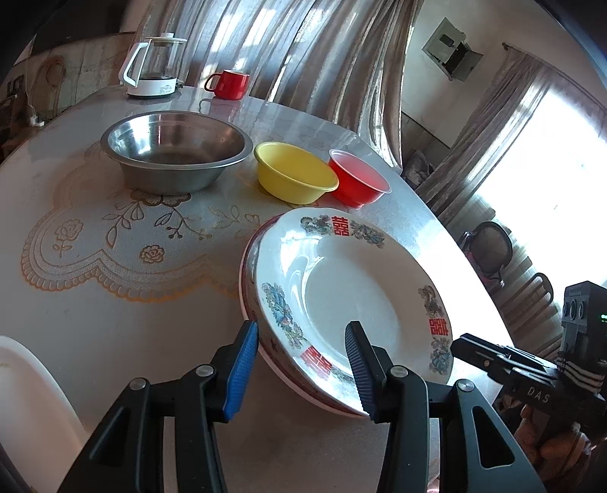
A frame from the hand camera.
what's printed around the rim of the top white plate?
red characters and colorful decorative designs
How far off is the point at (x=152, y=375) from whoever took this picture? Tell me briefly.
0.109 m.
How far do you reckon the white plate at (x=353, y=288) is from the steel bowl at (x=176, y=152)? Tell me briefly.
Roughly 0.262 m.
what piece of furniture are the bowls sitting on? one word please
table
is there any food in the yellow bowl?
no, it looks empty
